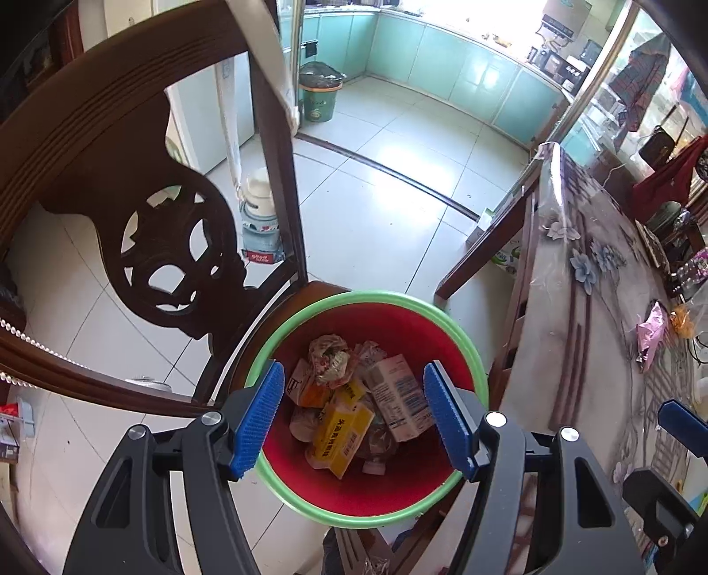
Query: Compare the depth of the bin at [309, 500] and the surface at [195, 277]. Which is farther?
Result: The surface at [195, 277]
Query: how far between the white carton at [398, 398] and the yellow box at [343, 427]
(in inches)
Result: About 3.2 in
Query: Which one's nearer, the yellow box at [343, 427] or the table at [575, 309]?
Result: The table
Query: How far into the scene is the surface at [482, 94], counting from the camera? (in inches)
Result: About 64.5 in
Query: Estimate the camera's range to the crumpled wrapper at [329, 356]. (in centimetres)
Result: About 29.2 cm
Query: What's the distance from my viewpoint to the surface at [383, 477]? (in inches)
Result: About 12.2 in
